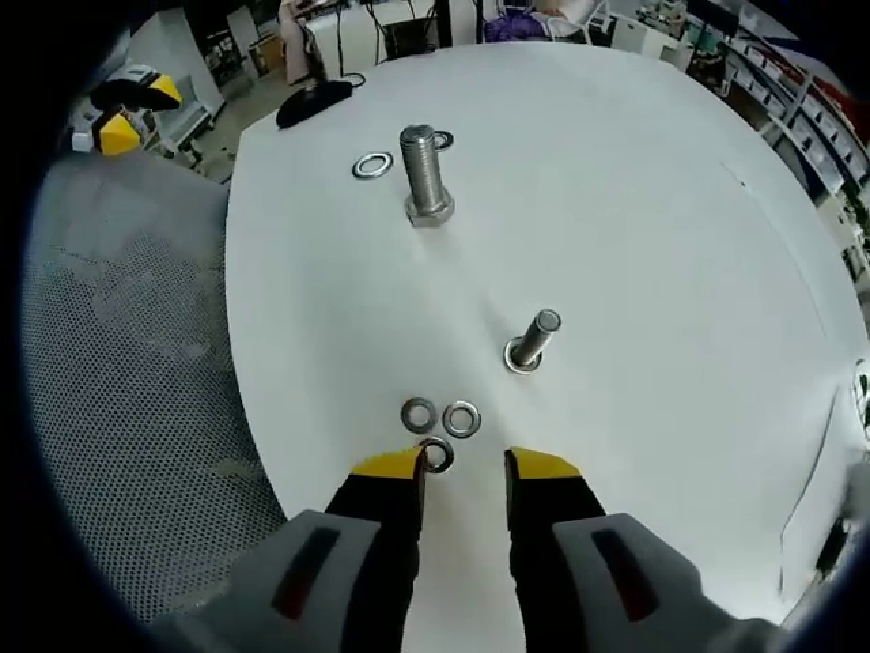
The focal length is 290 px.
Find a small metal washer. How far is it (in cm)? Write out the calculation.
Position in the image: (460, 407)
Edge pixels: (447, 406), (473, 432)
Size in pixels = √((473 - 447)² + (432 - 406)²) = 37 px
Real size ≈ 1.9 cm
Distance from the camera = focal length · real size / size in pixels = 290 · 1.9 / 37 = 14.9 cm
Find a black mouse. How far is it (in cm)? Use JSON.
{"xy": [306, 102], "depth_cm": 25.2}
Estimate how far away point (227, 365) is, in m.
0.17
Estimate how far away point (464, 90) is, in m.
0.26
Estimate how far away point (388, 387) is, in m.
0.15
